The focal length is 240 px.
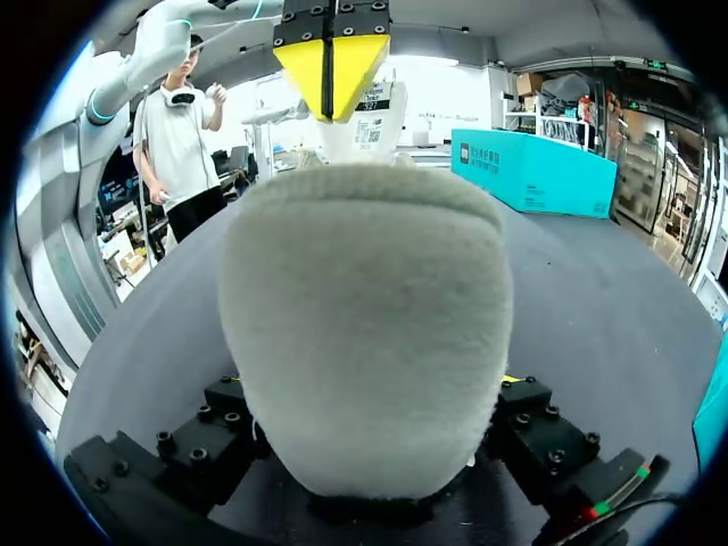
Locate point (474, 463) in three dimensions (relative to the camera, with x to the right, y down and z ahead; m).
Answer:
(0.045, 0.087, 0.082)

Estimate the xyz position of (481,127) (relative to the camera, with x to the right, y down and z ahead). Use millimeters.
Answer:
(1845, -2752, 3392)

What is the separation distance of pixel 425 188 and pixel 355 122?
0.461ft

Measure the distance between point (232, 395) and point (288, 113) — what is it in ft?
6.475

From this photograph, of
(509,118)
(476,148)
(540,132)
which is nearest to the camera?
(476,148)

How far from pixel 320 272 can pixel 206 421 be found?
67 millimetres

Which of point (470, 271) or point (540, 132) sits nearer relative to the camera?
point (470, 271)

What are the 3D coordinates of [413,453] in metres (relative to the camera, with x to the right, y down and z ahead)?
(0.008, 0.042, 0.046)

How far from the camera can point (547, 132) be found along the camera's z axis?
2438 millimetres

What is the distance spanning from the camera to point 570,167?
0.977 ft

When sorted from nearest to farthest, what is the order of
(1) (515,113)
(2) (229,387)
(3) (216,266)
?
(2) (229,387)
(3) (216,266)
(1) (515,113)

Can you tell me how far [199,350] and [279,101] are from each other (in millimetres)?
1958

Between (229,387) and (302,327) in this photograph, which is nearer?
(302,327)

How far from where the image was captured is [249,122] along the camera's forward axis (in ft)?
4.522

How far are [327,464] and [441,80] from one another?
4.716m

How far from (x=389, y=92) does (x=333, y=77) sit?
0.242 feet

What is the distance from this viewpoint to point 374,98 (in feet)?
0.418

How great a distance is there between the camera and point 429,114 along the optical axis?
3.211 metres

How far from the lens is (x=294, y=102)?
1.339 m

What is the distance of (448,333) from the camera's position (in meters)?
0.044

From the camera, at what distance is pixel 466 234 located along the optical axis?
4.3 cm

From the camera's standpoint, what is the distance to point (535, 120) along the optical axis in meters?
2.794

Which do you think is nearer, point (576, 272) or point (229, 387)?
point (229, 387)
